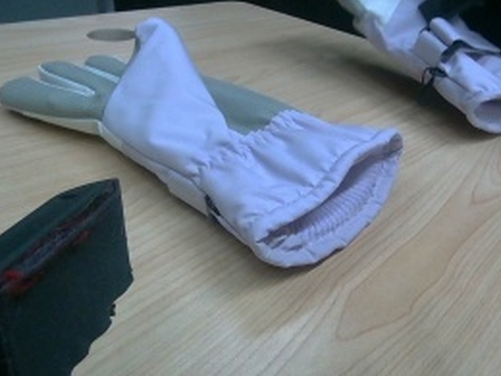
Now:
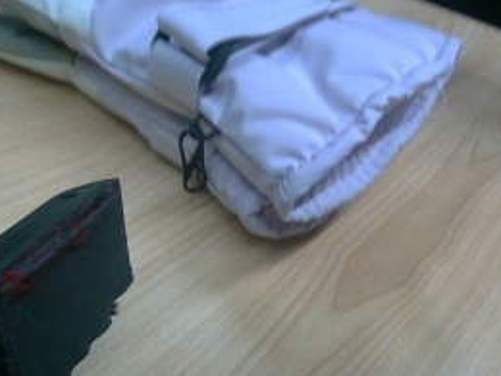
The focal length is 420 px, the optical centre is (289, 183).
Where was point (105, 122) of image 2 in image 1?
[128, 171]
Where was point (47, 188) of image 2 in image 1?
hidden
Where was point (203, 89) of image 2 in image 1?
moved
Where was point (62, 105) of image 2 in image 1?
[91, 156]
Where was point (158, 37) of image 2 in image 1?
moved
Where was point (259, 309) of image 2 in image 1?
[265, 338]
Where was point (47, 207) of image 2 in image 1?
on the gripper
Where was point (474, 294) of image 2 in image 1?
[474, 325]
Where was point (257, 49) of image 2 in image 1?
moved
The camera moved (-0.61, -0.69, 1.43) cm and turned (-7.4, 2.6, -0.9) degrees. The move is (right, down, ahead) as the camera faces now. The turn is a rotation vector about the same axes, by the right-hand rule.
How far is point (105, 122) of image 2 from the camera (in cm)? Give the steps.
In image 1: (128, 171)
Lens distortion: small
Without the rotation = (128, 171) rotated by (7.4, -2.6, 0.9) degrees = (104, 113)
Shift in y = 113 - 122 = -9 px, too small to triangulate
Estimated depth ≈ 20.8 cm
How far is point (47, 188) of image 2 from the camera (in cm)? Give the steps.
In image 1: hidden, so can't triangulate
Estimated depth ≈ 17.0 cm
